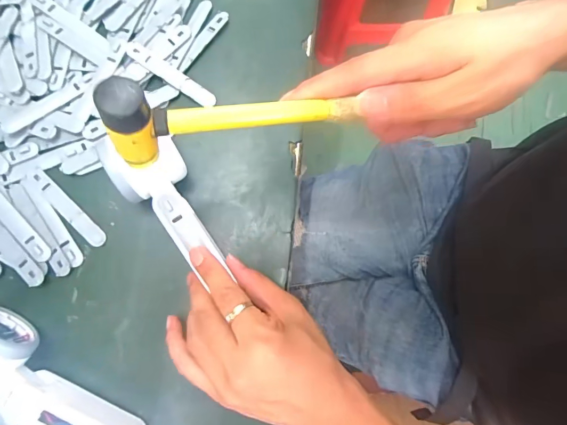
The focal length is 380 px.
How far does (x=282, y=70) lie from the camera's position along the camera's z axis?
1.224 ft

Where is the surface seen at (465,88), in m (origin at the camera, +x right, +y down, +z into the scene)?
(0.103, -0.071, 0.213)

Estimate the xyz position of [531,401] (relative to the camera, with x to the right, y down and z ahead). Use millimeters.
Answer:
(204, 156, 309)

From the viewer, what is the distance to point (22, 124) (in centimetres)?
33.9

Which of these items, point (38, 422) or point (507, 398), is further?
point (507, 398)

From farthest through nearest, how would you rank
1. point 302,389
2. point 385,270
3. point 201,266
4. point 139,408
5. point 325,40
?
1. point 325,40
2. point 385,270
3. point 139,408
4. point 201,266
5. point 302,389

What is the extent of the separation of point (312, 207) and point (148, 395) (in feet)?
0.836

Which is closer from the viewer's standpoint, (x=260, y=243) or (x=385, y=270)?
(x=260, y=243)

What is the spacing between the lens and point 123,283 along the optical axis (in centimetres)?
33.0

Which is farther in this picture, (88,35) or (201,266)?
(88,35)

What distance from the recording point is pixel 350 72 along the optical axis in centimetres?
22.4

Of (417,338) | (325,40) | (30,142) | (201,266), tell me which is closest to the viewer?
(201,266)

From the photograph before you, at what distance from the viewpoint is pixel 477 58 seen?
20.7 cm

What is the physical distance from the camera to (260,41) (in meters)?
0.377

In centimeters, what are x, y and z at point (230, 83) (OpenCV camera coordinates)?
(-5.2, -12.6, 36.5)

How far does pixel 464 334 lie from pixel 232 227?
0.270 metres

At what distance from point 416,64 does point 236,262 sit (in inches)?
7.47

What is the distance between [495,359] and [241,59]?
14.80 inches

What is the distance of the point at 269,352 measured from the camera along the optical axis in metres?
0.243

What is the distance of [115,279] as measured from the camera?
0.330 metres

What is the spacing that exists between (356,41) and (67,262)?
0.978 m

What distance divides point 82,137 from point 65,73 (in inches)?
2.61

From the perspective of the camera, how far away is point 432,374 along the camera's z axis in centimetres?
41.5
